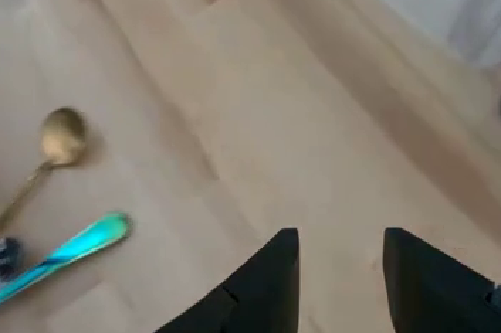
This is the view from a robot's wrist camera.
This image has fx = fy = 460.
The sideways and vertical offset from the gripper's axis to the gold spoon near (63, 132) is 17.4 centimetres left and 3.1 centimetres down.
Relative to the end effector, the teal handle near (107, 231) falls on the left.
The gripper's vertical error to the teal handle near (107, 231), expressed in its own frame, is 8.3 centimetres down.
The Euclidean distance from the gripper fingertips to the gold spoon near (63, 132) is 26.7 centimetres.
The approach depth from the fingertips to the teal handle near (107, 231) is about 15.7 centimetres.
